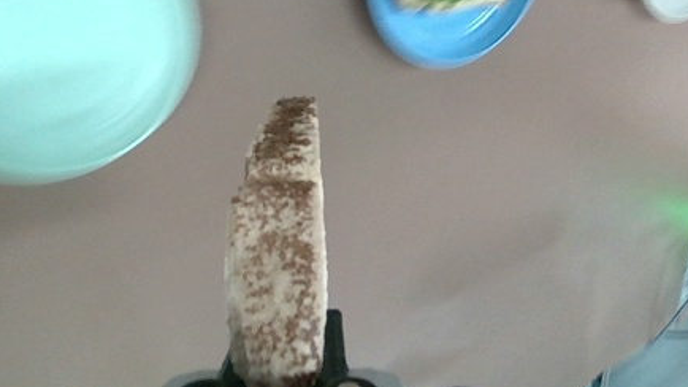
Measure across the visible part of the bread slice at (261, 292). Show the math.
Actual size ≈ 2.0 cm
Endpoints: (227, 292), (325, 292)
Size in the image = 325 - 227 = 98 px
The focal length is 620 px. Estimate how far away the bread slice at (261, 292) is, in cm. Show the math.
Depth = focal length * actual size / size in the image = 620 * 2.0 / 98 = 12.7 cm
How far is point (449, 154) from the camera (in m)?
0.66
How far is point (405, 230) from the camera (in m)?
0.67
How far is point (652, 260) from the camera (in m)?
0.97
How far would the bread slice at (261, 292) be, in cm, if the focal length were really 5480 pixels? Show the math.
Depth = focal length * actual size / size in the image = 5480 * 2.0 / 98 = 111.8 cm
